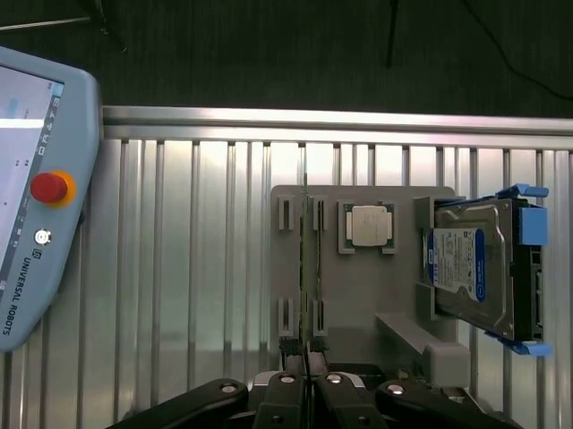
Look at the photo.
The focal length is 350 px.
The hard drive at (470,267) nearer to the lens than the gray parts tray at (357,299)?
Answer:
Yes
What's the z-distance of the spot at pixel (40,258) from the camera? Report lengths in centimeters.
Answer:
Approx. 34.8 centimetres
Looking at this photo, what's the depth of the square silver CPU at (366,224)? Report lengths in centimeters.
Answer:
Approx. 37.7 centimetres
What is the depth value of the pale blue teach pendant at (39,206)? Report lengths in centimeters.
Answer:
Approx. 34.9 centimetres
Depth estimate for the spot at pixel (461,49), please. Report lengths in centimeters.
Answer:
Approx. 129.1 centimetres
